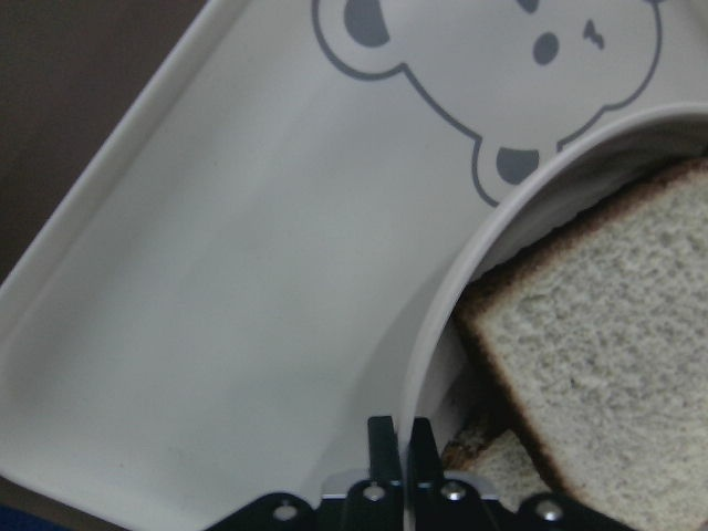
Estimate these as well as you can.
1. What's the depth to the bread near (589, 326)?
14.6 cm
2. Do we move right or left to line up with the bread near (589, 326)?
right
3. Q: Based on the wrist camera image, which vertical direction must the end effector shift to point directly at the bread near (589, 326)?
up
